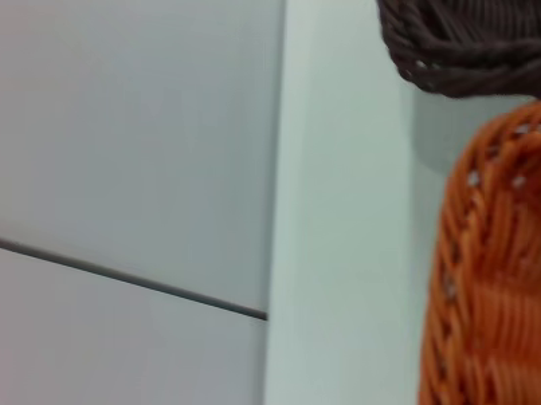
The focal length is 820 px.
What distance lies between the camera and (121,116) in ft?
1.253

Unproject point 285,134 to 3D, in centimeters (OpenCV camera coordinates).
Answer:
(0.8, -3.5, 43.0)

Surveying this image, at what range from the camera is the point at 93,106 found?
369 millimetres

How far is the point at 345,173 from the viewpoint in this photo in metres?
0.398

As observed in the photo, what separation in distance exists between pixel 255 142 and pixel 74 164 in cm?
11.6

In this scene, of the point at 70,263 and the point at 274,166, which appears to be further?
the point at 274,166

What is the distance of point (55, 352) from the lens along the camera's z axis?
33.8cm

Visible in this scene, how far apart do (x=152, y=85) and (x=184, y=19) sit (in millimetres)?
45

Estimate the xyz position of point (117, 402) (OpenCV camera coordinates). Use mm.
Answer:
(-67, 88, 359)

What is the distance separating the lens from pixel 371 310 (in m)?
0.369

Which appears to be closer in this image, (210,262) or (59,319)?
(59,319)

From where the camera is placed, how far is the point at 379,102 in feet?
1.305

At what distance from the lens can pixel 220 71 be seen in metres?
0.438

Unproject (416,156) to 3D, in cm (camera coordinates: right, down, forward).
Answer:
(6.7, -2.1, 37.5)

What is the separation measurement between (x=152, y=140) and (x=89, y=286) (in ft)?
0.263

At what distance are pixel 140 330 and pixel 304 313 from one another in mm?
78

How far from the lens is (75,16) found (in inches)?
14.49

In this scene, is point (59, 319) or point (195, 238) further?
point (195, 238)

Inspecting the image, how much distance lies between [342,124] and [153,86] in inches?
3.70

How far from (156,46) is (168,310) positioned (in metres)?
0.129

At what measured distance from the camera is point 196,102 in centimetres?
42.1
